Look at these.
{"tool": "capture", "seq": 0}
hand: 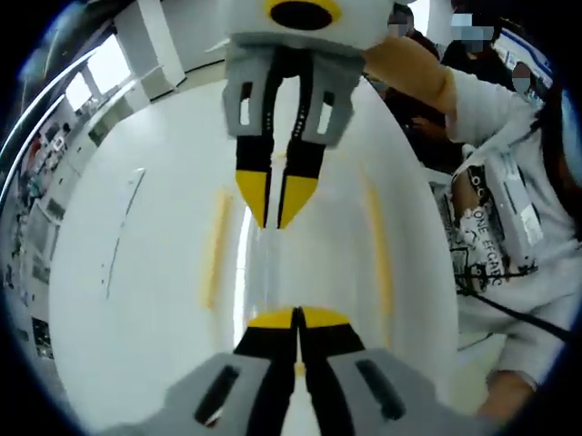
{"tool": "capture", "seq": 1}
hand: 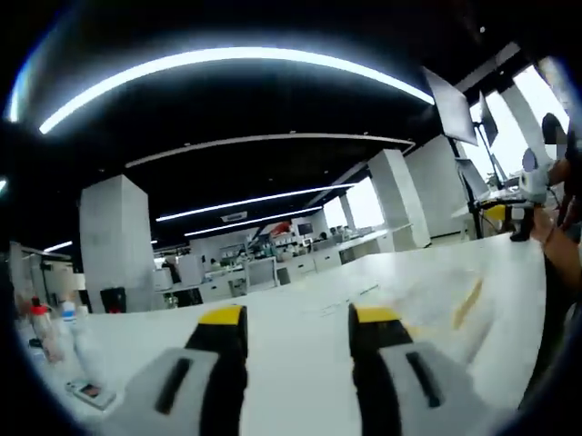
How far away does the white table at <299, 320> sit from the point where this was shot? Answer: About 19.6 inches
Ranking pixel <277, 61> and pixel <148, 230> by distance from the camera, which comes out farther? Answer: Pixel <148, 230>
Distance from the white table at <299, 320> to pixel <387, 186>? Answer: About 171.9 inches
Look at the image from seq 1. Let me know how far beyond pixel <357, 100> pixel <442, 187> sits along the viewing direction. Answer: About 47.3 inches
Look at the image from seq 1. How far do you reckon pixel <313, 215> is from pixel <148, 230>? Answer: About 158.0 inches
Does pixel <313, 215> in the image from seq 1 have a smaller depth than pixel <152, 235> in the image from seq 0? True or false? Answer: False
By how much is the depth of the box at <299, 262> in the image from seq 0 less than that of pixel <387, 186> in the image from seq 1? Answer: 154.4 inches
